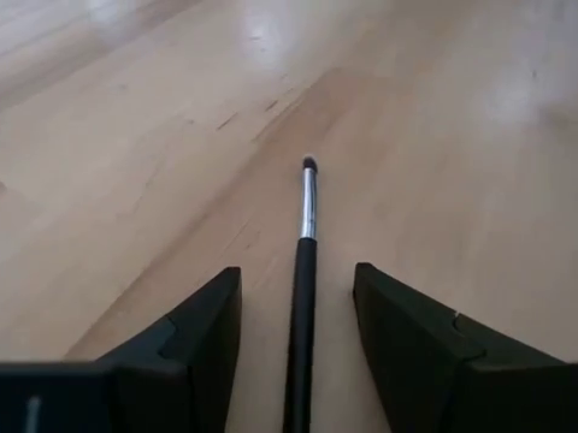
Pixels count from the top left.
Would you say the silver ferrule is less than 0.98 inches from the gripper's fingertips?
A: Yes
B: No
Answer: B
